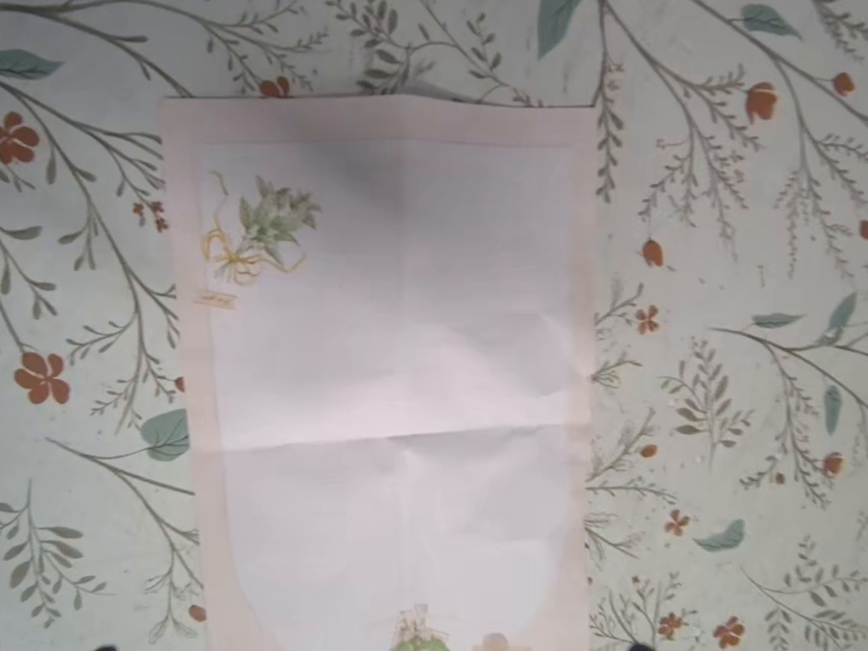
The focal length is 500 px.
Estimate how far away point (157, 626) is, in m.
0.202
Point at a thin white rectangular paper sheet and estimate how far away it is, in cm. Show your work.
Pixel: (382, 230)
Endpoints: (191, 435), (588, 402)
Size in the image = √((588 − 191)² + (435 − 402)²) = 398 px
Actual size ≈ 16.7 cm
Depth = focal length × actual size ÷ size in the image = 500 × 16.7 ÷ 398 = 21.0 cm
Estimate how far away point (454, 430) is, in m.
0.212
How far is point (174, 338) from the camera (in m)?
0.187
